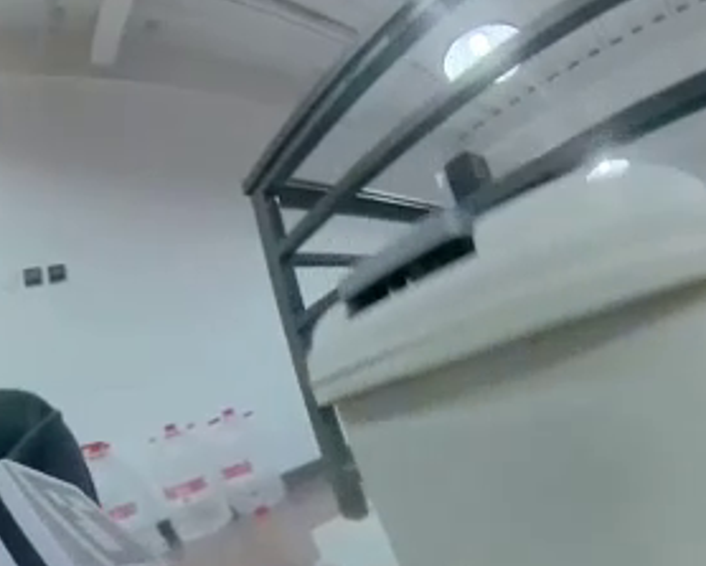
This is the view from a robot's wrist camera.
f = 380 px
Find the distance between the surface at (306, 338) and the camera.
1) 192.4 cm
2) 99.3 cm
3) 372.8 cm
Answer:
2
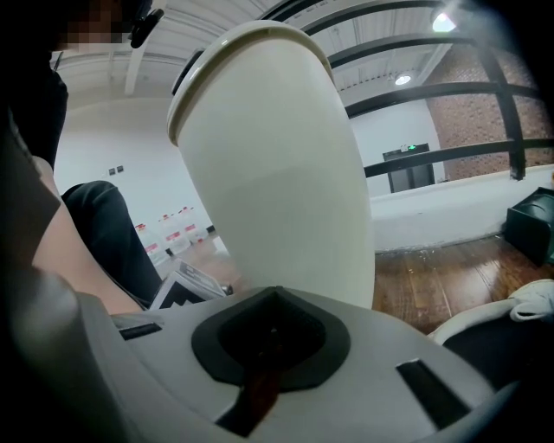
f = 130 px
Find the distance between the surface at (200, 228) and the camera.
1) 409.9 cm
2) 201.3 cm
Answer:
2
